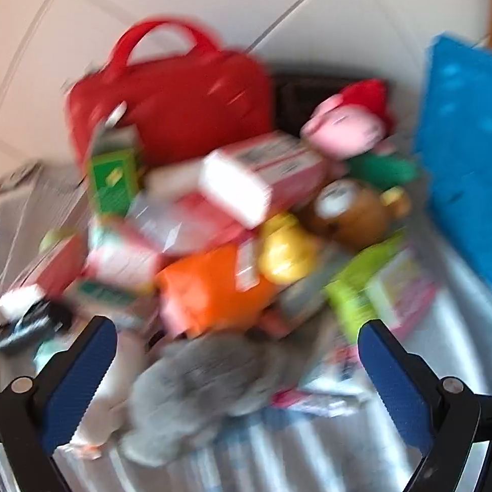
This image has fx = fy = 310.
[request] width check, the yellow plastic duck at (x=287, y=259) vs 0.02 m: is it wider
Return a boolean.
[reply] True
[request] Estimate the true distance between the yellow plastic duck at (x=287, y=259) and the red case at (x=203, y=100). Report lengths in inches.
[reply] roughly 8.7 in
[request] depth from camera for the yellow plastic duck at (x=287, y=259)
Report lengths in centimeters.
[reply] It's 29.9 cm away.
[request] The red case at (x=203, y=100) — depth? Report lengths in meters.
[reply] Maybe 0.363 m.
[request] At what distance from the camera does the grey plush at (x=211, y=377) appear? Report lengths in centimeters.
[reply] Maybe 23.7 cm.
